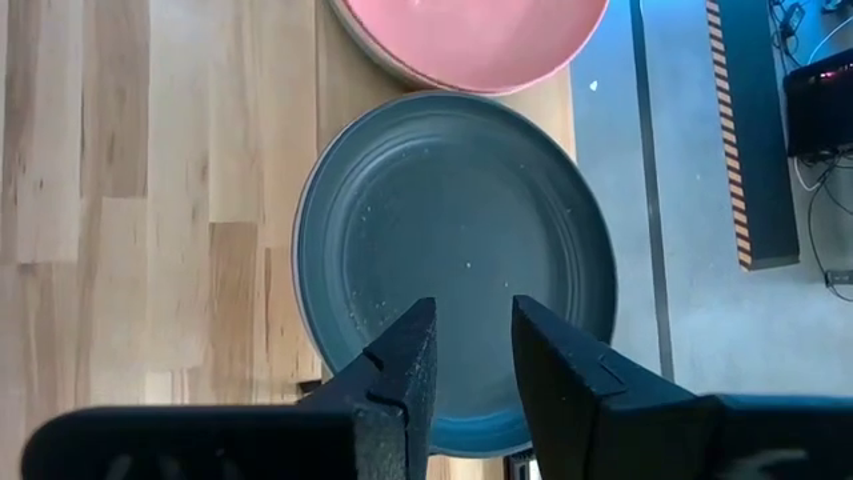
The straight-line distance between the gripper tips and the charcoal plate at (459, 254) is 14 cm.
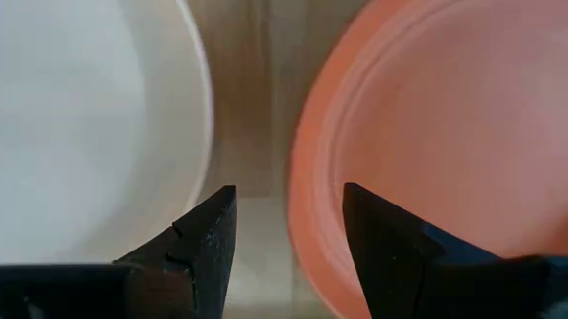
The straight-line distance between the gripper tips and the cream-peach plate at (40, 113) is 11 cm.
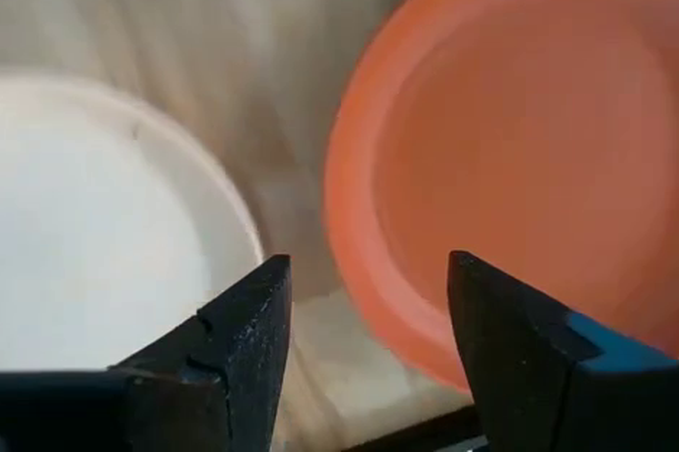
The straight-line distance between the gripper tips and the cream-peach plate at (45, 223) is 17 cm.
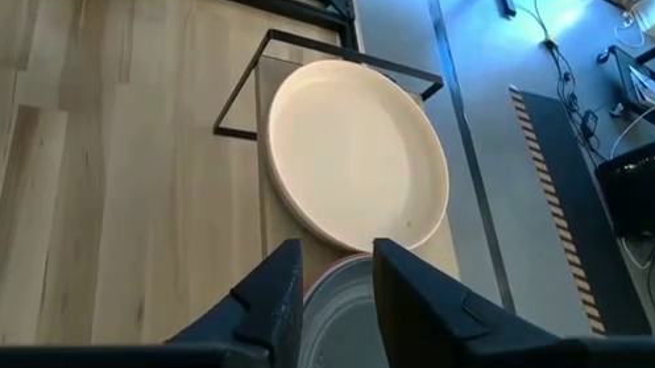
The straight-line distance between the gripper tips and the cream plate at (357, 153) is 30 cm.
